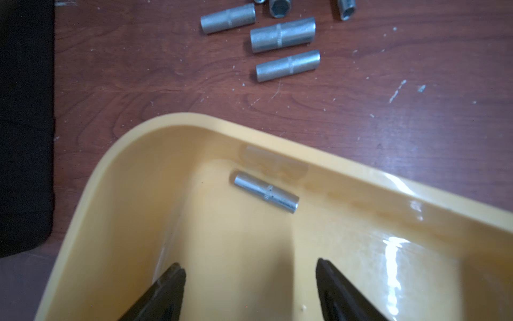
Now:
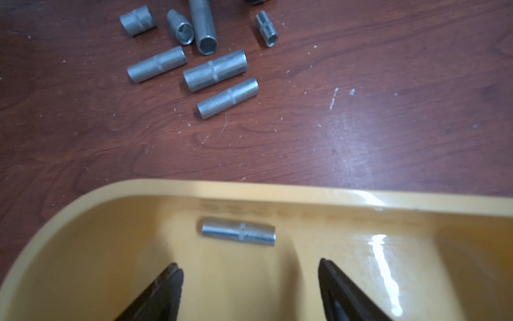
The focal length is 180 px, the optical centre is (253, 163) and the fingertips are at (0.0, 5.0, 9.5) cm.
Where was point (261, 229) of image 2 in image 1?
[286, 195]
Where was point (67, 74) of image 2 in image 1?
[149, 14]
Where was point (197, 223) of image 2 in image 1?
[231, 173]
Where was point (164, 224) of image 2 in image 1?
[204, 166]
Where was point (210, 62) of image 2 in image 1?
[279, 25]
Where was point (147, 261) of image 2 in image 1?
[183, 193]
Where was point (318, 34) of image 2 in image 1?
[402, 14]
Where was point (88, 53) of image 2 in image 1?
out of view
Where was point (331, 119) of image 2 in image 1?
[387, 112]
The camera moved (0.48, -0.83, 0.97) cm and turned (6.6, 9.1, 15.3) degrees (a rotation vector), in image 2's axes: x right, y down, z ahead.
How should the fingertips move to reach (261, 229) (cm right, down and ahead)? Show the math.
Same point in image 1: (286, 195)
Lens distortion: small, but non-square pixels can throw off triangulation
Depth ≈ 11.7 cm
Right of the camera ≈ 0.5 cm
Down from the camera ≈ 4.0 cm
Offset = (right, down, depth) - fingertips = (0.5, 4.0, 11.7) - (0.0, 5.0, 9.5) = (0.5, -1.0, 2.2) cm
Between the fingers? no
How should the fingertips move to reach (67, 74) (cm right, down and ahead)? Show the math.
Same point in image 1: (149, 14)
Lens distortion: small, but non-square pixels can throw off triangulation
Depth ≈ 15.8 cm
Right of the camera ≈ -16.4 cm
Down from the camera ≈ -7.4 cm
Offset = (right, down, depth) - fingertips = (-16.4, -7.4, 15.8) - (0.0, 5.0, 9.5) = (-16.4, -12.4, 6.3) cm
Between the fingers? no
